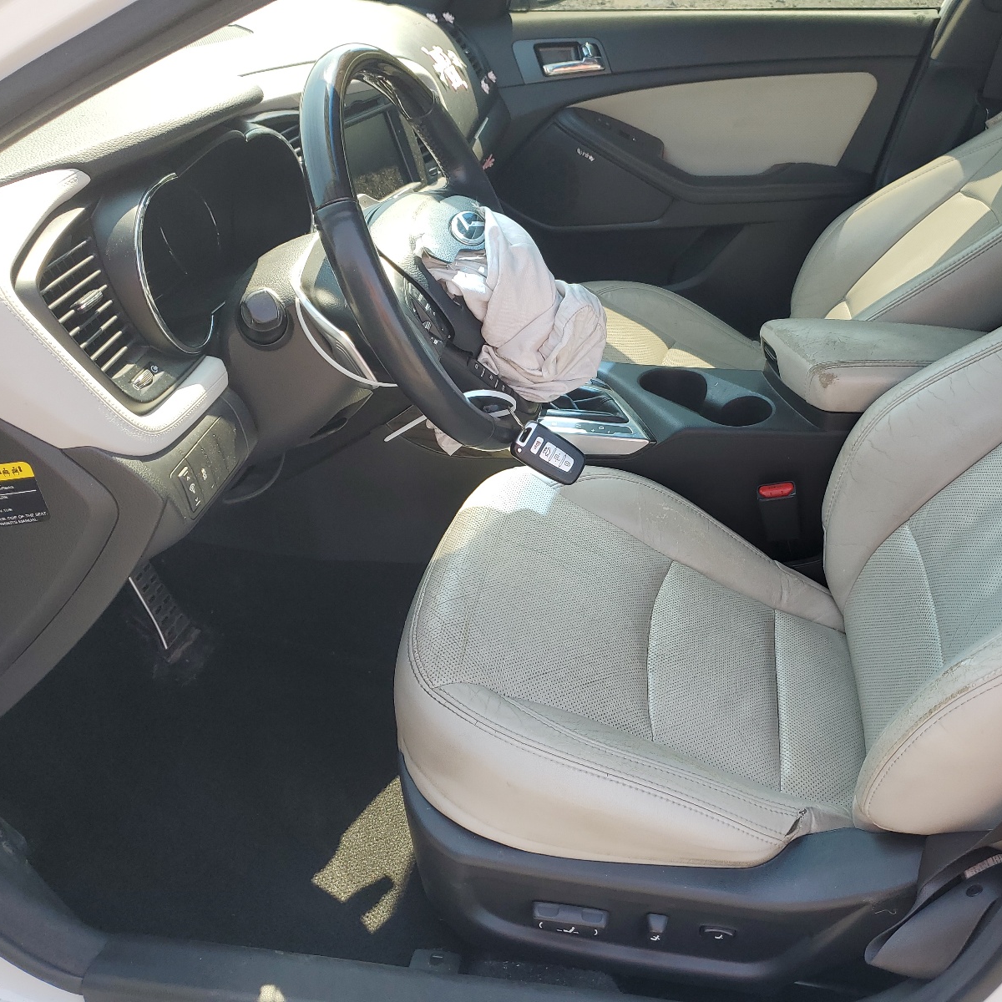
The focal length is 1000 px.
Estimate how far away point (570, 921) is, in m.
0.959
